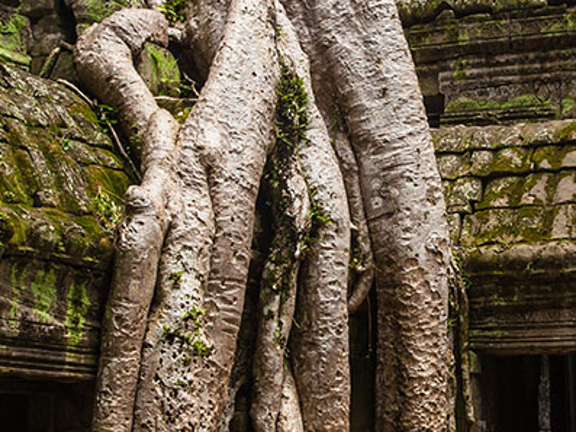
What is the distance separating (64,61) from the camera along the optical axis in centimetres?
689

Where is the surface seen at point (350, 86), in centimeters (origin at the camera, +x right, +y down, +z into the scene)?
(34, -71, 764)

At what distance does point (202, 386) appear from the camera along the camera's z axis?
5.97 meters

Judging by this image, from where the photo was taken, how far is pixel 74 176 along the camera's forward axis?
603 cm

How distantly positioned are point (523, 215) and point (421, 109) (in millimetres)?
874

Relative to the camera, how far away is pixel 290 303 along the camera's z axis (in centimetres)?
659

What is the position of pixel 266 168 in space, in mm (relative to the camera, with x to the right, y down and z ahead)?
(-103, -232, 6848)

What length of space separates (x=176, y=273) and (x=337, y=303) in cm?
100

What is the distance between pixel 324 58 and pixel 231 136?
4.68 ft

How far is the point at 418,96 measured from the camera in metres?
7.70

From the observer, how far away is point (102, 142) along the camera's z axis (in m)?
6.48

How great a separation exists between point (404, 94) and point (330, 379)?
1790mm

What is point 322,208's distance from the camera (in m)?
6.82

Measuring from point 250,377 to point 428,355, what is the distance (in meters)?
1.08

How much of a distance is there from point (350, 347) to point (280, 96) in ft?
4.78

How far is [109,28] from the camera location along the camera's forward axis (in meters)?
6.83

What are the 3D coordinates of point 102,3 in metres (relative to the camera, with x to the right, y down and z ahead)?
(-0.92, -1.06, 6.99)

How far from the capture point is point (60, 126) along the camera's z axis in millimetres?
6305
